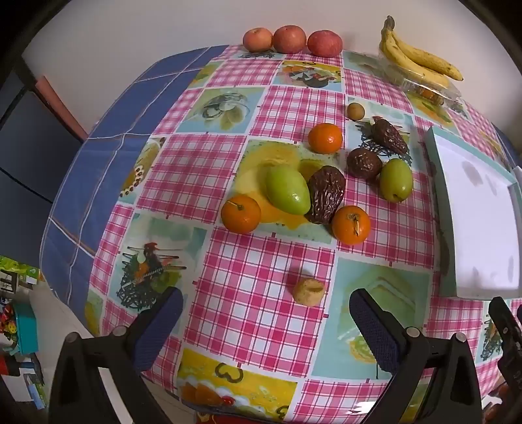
Question: Which is wider in real life, the orange seen at column 325, row 137 or the small round tan fruit seen at column 309, row 292?
Answer: The orange

Question: For the orange seen at column 325, row 137 to reach the small round tan fruit seen at column 309, row 292, which vertical direction in the image does it need to move?
Answer: Down

Question: What camera-frame translation would place the orange seen at column 325, row 137 exactly where the green fruit seen at column 287, row 189 is (left/right, up/down, forward/back)? Answer in cm. Roughly is fine.
Answer: Left: 4 centimetres, down: 6 centimetres, back: 2 centimetres

Question: Is the green fruit seen at column 287, row 189 more than 2 centimetres wide? (Y/N)
Answer: Y

